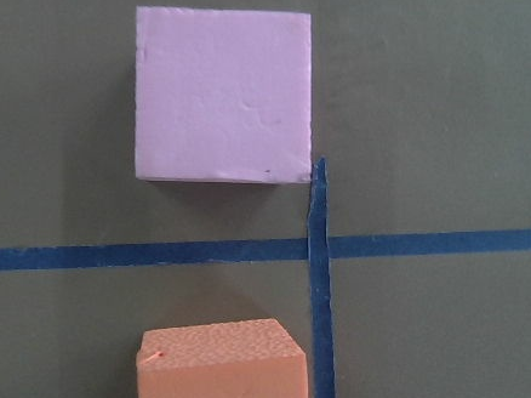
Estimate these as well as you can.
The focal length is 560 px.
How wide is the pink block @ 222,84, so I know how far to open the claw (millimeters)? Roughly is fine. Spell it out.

Sixty millimetres.

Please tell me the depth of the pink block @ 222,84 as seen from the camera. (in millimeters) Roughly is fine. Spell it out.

One hundred ninety-five millimetres.

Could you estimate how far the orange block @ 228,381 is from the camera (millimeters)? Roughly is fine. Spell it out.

One hundred ninety-five millimetres.

